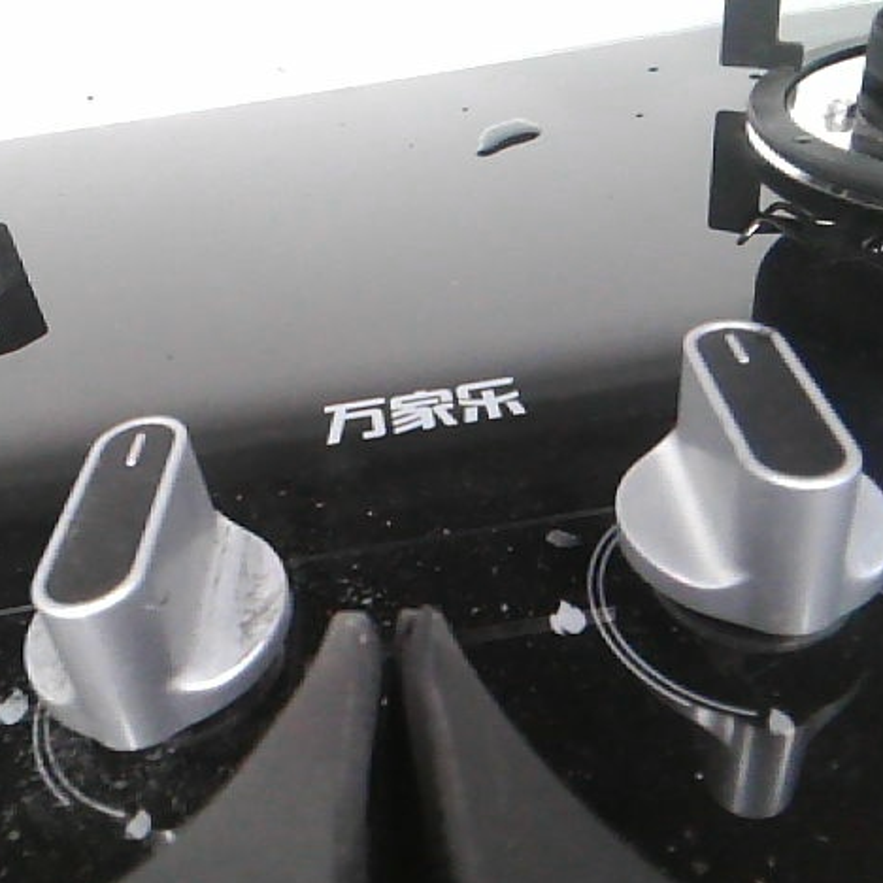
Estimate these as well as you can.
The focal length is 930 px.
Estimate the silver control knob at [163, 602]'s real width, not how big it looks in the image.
It's about 4.0 centimeters across.
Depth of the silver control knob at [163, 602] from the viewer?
Depth: 13.6 centimeters.
